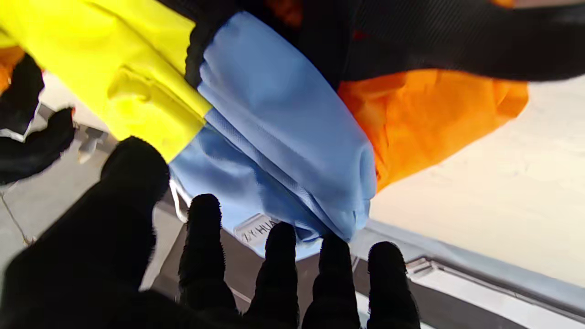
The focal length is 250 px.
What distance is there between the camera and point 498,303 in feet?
1.278

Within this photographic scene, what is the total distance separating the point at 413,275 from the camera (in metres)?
0.434

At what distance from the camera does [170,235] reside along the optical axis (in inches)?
25.47

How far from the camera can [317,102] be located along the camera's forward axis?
0.120 meters

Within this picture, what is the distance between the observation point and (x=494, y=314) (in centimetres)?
39.1

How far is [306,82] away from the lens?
0.120m
